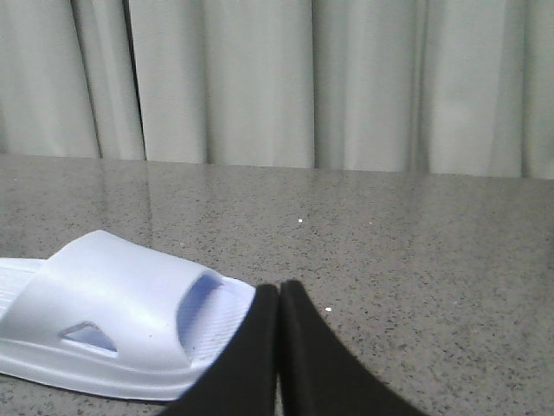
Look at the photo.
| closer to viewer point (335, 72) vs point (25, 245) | point (25, 245) |
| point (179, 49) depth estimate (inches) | 23.6 |
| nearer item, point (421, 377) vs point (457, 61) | point (421, 377) |
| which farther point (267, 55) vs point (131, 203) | point (267, 55) |
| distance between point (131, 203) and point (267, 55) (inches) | 11.0 |
